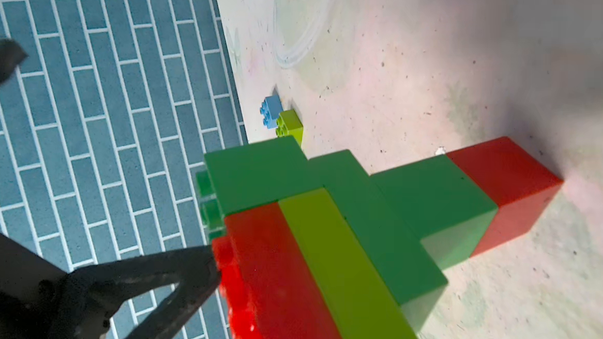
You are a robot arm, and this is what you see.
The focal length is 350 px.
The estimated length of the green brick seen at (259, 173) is 0.04 metres.
